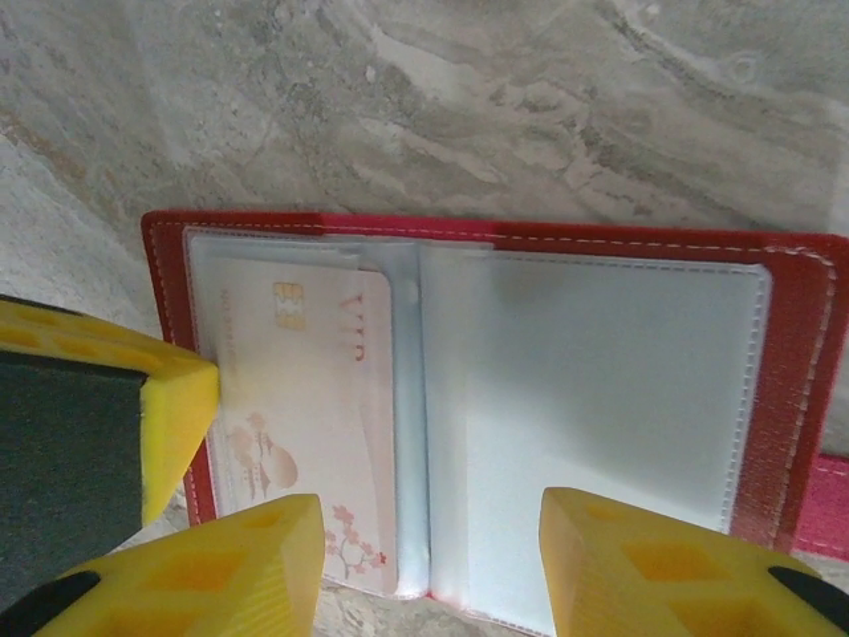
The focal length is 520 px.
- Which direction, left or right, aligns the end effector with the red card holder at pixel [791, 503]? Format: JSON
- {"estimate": "right"}
